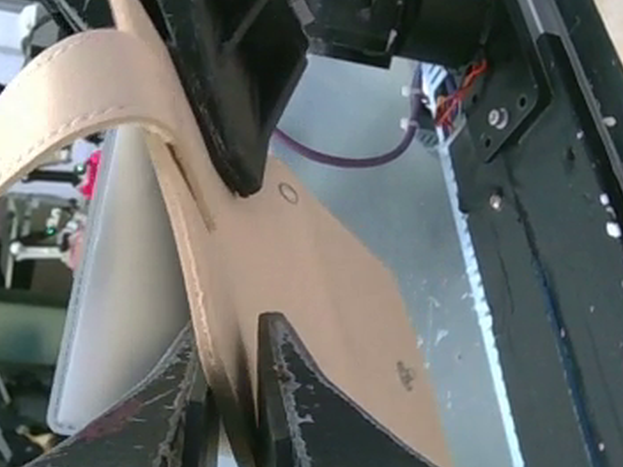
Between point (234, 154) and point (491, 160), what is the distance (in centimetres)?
36.8

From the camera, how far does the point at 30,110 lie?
0.478 feet

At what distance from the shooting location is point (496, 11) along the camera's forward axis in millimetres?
521

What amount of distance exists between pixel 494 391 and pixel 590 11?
0.233 meters

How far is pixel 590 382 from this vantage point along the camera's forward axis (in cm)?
41.0

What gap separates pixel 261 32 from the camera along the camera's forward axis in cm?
22.8

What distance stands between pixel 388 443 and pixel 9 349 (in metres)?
5.200

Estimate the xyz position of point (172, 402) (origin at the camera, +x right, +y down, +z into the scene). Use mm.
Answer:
(-19, 22, 101)

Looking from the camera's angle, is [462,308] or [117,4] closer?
[117,4]

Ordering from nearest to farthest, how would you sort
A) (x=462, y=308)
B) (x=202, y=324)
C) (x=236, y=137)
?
(x=202, y=324)
(x=236, y=137)
(x=462, y=308)

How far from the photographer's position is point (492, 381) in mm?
482

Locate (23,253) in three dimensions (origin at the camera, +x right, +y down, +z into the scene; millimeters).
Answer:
(-1307, 92, 3390)

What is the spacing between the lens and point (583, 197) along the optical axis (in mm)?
430

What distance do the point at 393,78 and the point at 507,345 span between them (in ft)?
0.970

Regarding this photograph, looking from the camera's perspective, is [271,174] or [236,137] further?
[271,174]

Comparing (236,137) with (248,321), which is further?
(236,137)

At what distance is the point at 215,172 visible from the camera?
0.171 meters

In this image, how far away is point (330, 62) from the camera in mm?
841

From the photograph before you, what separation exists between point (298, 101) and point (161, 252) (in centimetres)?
78.5

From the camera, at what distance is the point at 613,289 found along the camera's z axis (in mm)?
402

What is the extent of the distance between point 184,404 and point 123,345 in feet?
0.189

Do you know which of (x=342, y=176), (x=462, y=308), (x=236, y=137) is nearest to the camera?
(x=236, y=137)

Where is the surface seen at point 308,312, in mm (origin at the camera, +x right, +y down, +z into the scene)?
(-1, 19, 185)
